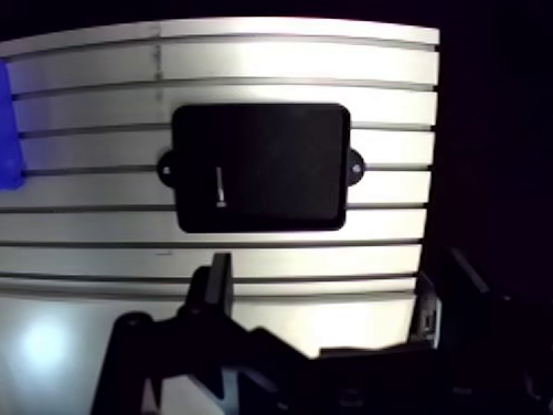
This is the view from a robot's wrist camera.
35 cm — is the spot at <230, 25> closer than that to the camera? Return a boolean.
False

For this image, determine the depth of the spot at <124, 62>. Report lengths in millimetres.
443 mm

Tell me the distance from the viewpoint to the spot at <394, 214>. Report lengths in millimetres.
526 mm

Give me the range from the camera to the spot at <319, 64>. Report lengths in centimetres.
45.9 cm

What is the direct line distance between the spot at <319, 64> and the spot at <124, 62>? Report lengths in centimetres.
22.3 cm

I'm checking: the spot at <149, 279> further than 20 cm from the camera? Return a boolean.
True

